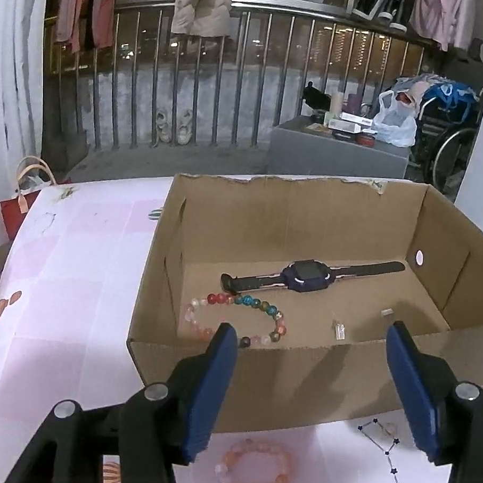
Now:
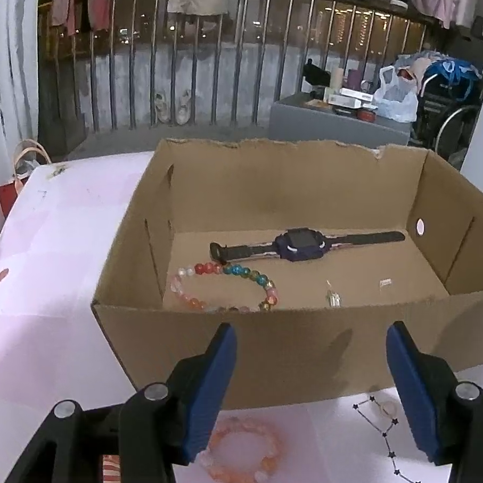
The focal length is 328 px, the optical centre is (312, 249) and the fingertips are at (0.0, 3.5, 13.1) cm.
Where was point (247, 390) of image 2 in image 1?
[259, 413]
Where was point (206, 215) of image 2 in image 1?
[217, 247]
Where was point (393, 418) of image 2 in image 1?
[395, 438]
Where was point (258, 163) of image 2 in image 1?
[267, 198]
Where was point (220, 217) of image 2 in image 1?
[230, 248]
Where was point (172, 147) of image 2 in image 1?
[185, 183]
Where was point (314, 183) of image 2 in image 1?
[320, 219]
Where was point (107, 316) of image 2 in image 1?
[141, 352]
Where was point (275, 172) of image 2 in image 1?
[283, 207]
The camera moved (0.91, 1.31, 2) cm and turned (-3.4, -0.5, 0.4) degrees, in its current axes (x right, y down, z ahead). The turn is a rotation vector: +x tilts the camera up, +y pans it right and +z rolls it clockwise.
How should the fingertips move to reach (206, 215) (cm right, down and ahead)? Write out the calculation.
In image 1: (217, 247)
Lens distortion: too large to triangulate
Estimated depth ≈ 33.9 cm
Right of the camera ≈ -11.3 cm
Down from the camera ≈ -3.6 cm
Offset = (right, down, depth) − fingertips = (-11.3, -3.6, 33.9) − (0.0, 3.5, 13.1) = (-11.3, -7.1, 20.8) cm
If I closed now, would that point be between the fingertips? no
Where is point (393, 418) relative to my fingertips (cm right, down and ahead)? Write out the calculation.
In image 1: (395, 438)
Lens distortion: too large to triangulate
Estimated depth ≈ 21.3 cm
Right of the camera ≈ 6.0 cm
Down from the camera ≈ 12.5 cm
Offset = (right, down, depth) − fingertips = (6.0, 12.5, 21.3) − (0.0, 3.5, 13.1) = (6.0, 9.0, 8.2) cm
If I closed now, would that point be between the fingertips? no
